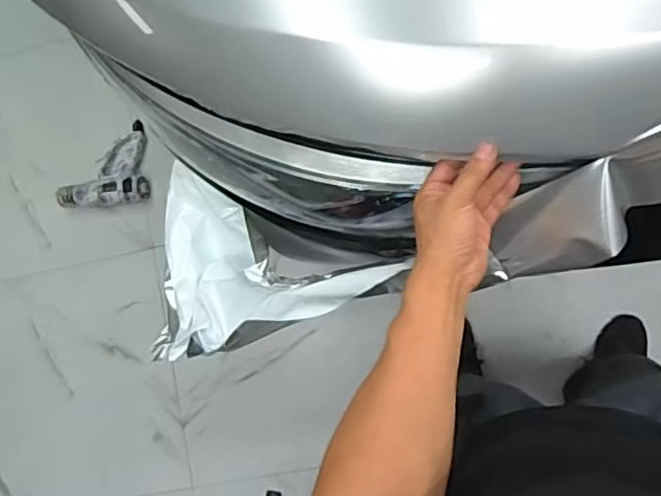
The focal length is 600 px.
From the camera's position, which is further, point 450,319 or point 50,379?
point 50,379

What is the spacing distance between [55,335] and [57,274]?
159mm

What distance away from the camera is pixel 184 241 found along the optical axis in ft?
3.109

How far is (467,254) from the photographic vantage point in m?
0.535

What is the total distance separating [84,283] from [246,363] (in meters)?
0.484

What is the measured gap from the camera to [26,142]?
1691 millimetres

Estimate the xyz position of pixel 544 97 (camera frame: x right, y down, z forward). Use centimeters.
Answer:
(36.4, -25.6, 98.6)

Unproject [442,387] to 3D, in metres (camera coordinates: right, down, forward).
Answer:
(0.091, 0.111, 0.485)

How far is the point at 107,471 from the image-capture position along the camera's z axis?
158.6 centimetres

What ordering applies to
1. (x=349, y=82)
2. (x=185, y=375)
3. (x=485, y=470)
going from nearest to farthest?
1. (x=485, y=470)
2. (x=349, y=82)
3. (x=185, y=375)

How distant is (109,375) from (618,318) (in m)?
1.250

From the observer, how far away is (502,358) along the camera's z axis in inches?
55.69

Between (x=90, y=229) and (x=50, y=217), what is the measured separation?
0.107 meters

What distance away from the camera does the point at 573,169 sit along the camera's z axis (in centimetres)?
55.8

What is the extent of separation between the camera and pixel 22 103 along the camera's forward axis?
5.563ft

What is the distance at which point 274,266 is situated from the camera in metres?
1.466

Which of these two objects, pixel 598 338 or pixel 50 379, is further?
pixel 50 379

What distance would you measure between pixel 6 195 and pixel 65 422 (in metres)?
0.617

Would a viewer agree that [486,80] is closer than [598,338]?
Yes

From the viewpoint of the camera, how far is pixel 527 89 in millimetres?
985

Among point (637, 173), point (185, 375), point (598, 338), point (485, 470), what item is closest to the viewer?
point (485, 470)

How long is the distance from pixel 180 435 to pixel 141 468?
0.141m

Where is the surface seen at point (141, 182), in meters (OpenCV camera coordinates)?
(-0.479, -0.171, 1.552)
